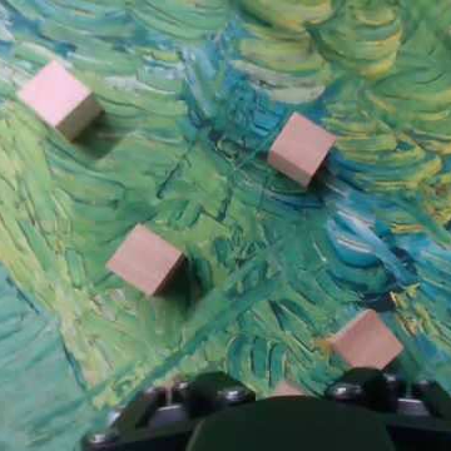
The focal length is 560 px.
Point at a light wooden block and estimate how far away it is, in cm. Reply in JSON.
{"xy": [147, 261], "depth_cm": 31.3}
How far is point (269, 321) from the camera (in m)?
0.34
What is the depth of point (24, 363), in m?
0.32
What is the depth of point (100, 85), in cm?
35.7
